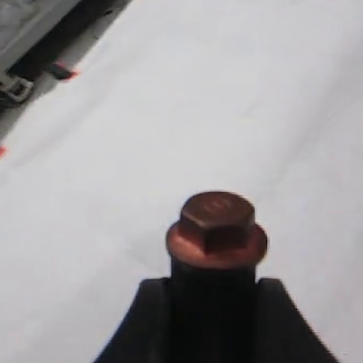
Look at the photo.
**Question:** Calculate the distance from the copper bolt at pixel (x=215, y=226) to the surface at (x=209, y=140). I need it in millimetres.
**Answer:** 365 mm.

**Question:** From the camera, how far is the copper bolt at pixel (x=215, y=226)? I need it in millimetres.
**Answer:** 99 mm.

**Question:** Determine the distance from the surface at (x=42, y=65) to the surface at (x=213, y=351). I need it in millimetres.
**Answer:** 2283 mm.

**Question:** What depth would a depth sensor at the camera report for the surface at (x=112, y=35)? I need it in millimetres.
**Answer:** 662 mm.

